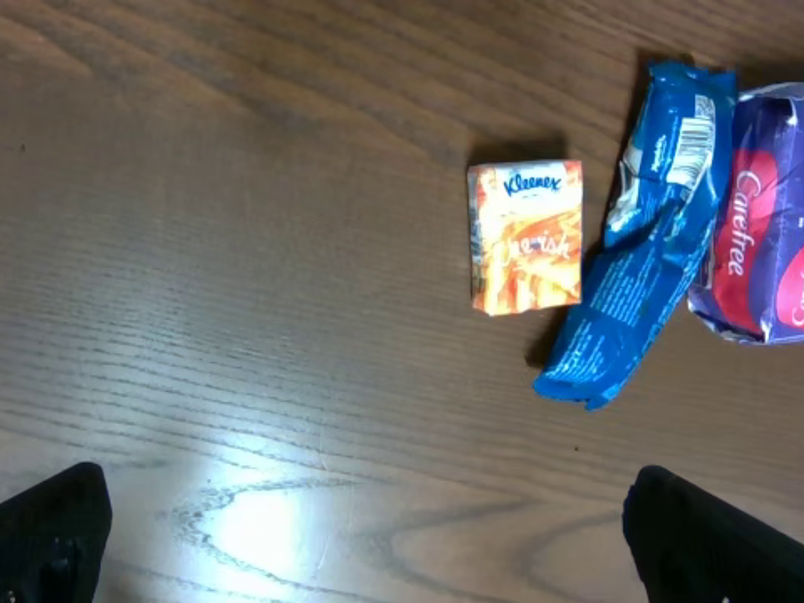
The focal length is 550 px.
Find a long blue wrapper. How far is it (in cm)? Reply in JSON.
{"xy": [679, 153], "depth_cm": 26.8}
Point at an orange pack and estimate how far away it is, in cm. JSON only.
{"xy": [525, 195], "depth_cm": 25.9}
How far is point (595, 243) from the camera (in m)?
0.304
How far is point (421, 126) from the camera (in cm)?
27.5
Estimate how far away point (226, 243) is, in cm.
26.9
